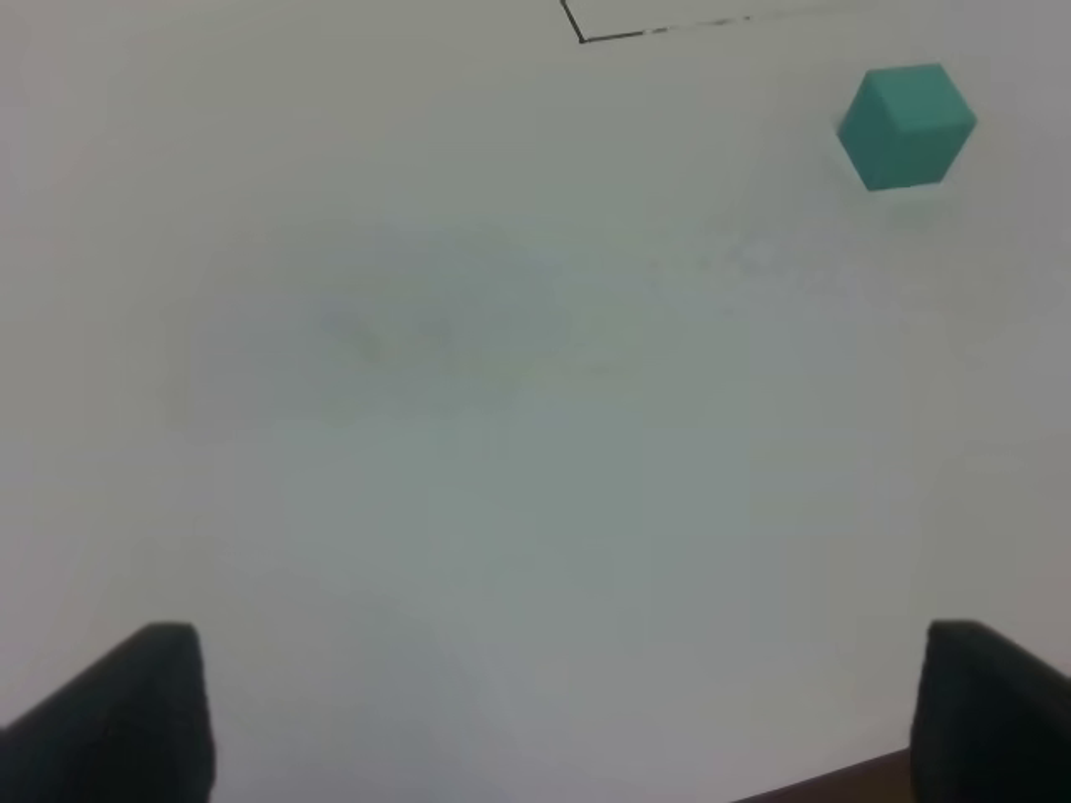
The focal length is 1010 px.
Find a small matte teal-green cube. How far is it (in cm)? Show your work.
Position in the image: (909, 124)
Edge pixels: (838, 134), (977, 118)
Size in pixels = √((977 - 838)² + (134 - 118)²) = 140 px
Real size ≈ 6.3 cm
Distance from the camera = focal length × real size / size in pixels = 1010 × 6.3 / 140 = 45.5 cm
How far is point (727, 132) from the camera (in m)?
0.50
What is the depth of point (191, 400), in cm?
39.9
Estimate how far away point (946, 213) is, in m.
0.48
